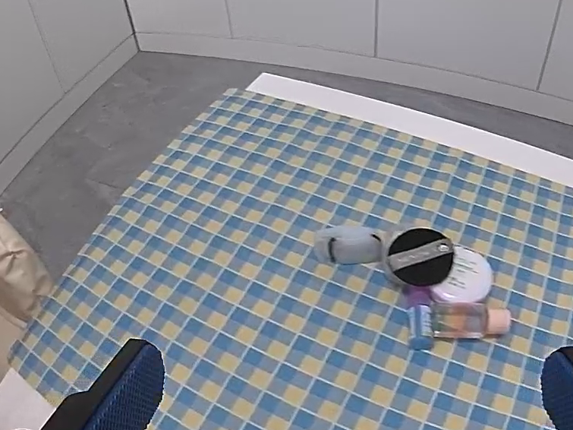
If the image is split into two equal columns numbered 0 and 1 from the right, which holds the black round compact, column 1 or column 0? Column 0.
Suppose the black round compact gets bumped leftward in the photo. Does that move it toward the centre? Yes.
